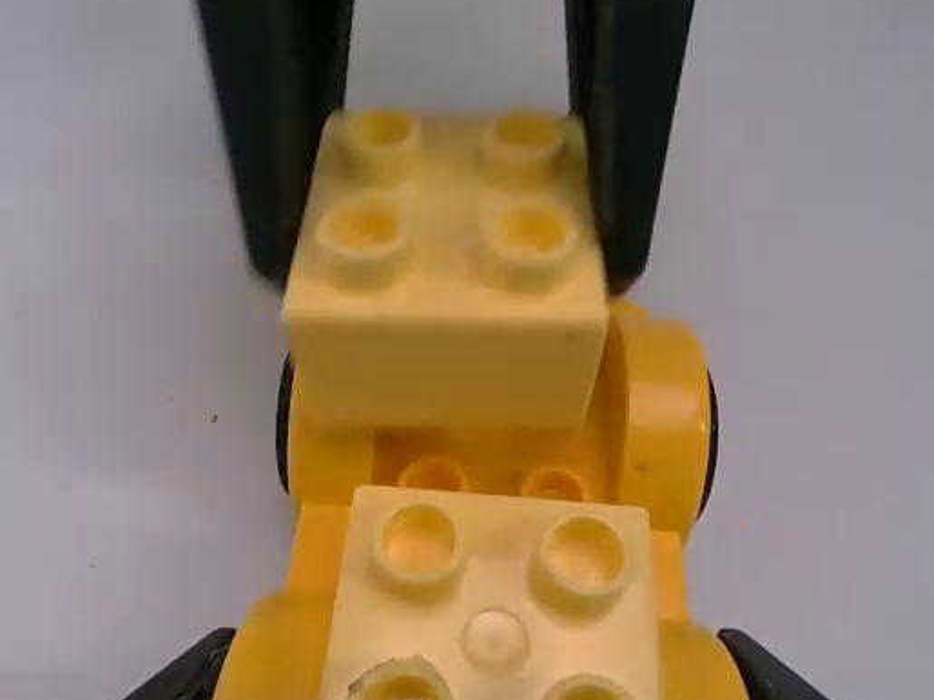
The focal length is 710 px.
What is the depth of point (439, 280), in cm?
7.3
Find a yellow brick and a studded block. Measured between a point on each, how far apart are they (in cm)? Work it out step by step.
Yellow brick: at (496, 599), depth: about 6.8 cm
Studded block: at (496, 648), depth: about 6.6 cm
Offset across the image: about 0.4 cm
Depth offset = 6.8 - 6.6 = 0.2 cm
Straight-line distance = sqrt(offset across the image^2 + depth offset^2) = sqrt(0.4^2 + 0.2^2) = 0.4 cm
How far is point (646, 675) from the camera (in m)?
0.07
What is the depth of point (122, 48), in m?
0.18
